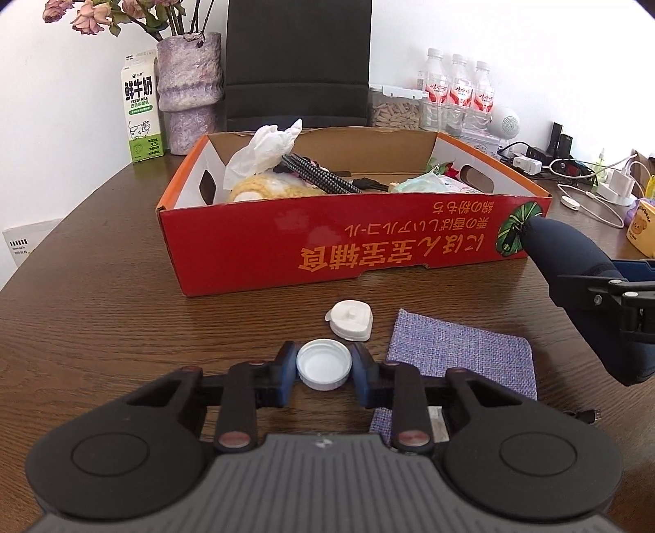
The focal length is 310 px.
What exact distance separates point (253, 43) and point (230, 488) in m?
0.576

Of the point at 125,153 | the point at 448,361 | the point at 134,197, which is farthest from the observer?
the point at 125,153

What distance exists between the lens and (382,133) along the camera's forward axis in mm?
382

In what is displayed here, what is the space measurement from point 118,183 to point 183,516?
53.5 centimetres

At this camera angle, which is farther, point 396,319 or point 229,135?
point 229,135

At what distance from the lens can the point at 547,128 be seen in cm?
60.4

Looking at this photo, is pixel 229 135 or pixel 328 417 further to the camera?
pixel 229 135

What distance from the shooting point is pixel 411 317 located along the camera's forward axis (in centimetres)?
19.4

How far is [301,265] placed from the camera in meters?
0.208

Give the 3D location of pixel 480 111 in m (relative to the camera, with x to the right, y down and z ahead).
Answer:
(0.343, -0.360, 0.543)

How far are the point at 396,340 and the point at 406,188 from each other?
12.1 cm

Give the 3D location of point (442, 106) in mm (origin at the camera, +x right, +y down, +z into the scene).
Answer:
(224, -321, 492)

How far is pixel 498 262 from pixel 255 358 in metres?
0.231

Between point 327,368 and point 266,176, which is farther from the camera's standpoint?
point 266,176

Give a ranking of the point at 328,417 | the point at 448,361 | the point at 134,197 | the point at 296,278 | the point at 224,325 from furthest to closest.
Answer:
the point at 134,197 > the point at 296,278 > the point at 224,325 > the point at 448,361 > the point at 328,417

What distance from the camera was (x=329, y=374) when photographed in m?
0.146

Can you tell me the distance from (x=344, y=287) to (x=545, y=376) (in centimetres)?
16.0

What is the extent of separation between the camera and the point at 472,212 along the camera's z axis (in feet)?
0.691

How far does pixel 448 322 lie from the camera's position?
19.1 cm

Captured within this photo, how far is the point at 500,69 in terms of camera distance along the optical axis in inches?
20.45

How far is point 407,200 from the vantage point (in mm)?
191

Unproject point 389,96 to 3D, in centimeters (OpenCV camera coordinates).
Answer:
(11.6, -32.2, 48.0)

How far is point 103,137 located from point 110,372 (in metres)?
0.694
